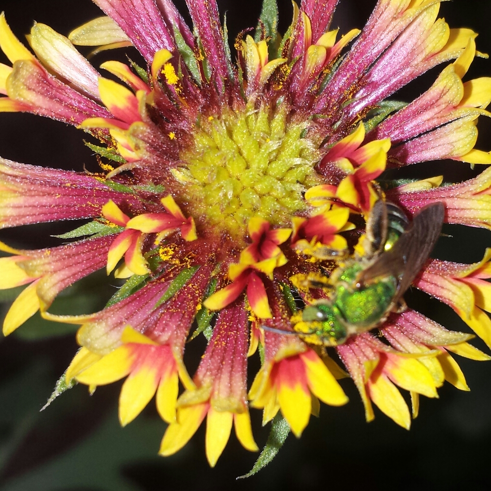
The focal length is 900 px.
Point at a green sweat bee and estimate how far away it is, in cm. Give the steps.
Pixel: (373, 275)
Edge pixels: (314, 342), (438, 203)
Apparent size = sqrt((438 - 314)^2 + (342 - 203)^2) = 186 px
Real size ≈ 1.1 cm
Distance from the camera = focal length * real size / apparent size = 900 * 1.1 / 186 = 5.3 cm
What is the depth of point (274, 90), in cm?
6.4
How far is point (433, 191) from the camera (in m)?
0.064
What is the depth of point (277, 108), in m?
0.064
